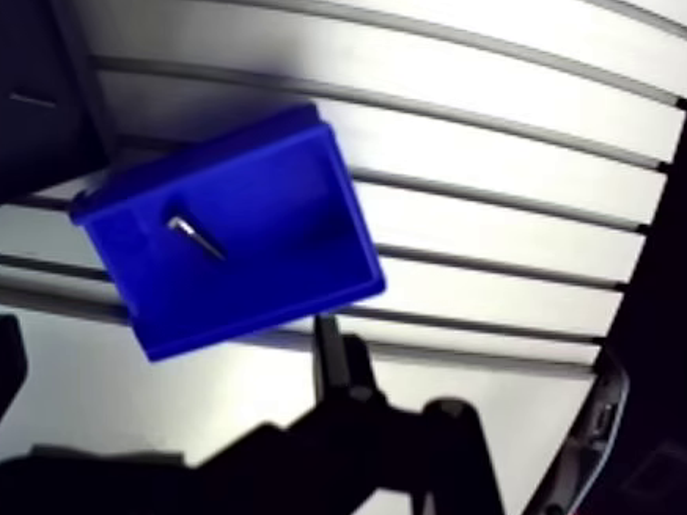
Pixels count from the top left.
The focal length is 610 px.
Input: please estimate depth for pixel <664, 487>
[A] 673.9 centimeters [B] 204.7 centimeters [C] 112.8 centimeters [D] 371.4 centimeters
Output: B
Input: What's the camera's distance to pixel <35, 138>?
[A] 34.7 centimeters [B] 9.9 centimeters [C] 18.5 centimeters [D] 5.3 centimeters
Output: A
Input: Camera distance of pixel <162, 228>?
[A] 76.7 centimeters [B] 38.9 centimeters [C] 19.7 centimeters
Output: B
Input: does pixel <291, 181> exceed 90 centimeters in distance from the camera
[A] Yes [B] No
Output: B
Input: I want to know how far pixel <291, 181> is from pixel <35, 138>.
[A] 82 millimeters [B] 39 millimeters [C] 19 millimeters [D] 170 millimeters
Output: D
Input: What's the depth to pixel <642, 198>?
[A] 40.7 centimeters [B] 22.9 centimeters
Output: A
